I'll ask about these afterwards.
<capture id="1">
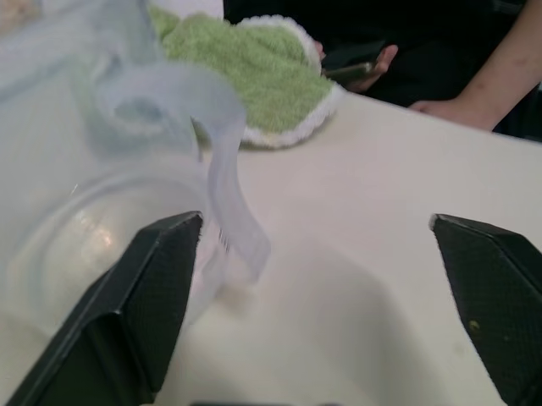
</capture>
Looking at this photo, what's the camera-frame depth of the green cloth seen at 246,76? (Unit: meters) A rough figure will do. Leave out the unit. 0.21
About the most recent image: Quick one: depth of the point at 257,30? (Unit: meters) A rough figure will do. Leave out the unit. 0.22
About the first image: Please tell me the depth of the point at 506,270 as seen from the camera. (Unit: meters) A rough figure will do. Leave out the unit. 0.07
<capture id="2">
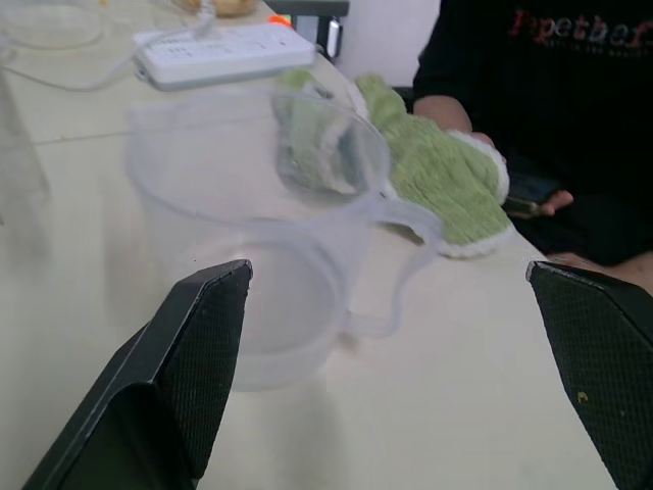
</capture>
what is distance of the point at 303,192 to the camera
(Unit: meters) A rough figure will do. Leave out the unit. 0.29
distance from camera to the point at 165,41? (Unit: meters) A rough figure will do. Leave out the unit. 0.41
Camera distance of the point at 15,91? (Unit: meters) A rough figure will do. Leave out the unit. 0.34
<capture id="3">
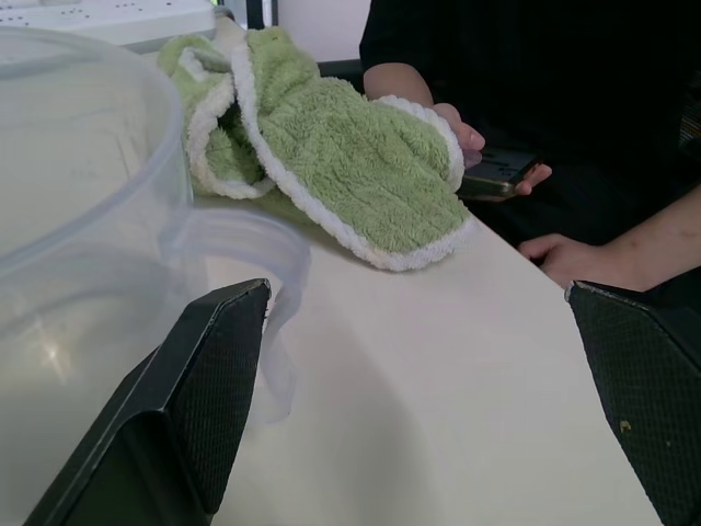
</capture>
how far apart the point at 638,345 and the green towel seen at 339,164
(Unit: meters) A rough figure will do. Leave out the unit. 0.16
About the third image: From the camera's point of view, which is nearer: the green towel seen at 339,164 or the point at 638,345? point at 638,345
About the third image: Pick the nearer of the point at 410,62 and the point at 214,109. point at 214,109
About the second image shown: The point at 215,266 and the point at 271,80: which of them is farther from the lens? point at 271,80
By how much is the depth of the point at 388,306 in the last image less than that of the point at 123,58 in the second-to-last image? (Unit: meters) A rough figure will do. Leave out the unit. 0.21
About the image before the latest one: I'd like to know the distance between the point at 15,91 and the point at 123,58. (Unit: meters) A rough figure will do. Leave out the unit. 0.11
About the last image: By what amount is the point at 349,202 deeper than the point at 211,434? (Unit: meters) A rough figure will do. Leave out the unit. 0.15
